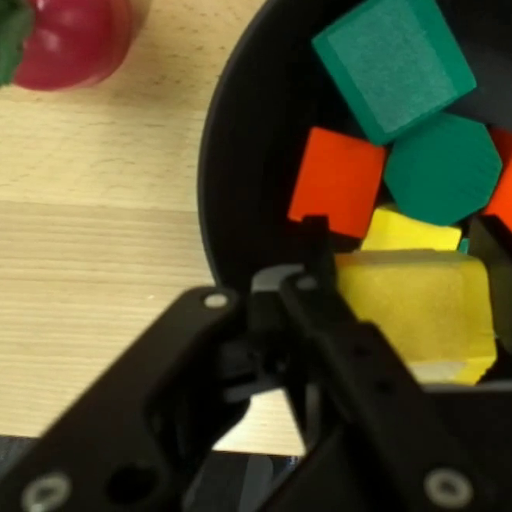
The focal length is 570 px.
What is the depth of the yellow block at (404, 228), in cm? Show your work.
True size ~ 3.1 cm
Edges: (368, 228), (457, 228)
Apparent size = 457 - 368 = 89 px
Depth = focal length * true size / apparent size = 570 * 3.1 / 89 = 19.9 cm
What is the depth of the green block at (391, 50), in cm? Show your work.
True size ~ 3.9 cm
Edges: (362, 4), (431, 114)
Apparent size = sqrt((431 - 362)**2 + (114 - 4)**2) = 130 px
Depth = focal length * true size / apparent size = 570 * 3.9 / 130 = 17.1 cm
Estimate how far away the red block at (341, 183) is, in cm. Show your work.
True size ~ 2.8 cm
Edges: (299, 172), (376, 193)
Apparent size = sqrt((376 - 299)**2 + (193 - 172)**2) = 80 px
Depth = focal length * true size / apparent size = 570 * 2.8 / 80 = 19.9 cm
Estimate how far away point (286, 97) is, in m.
0.191
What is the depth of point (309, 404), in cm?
10.6
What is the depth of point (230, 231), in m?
0.185
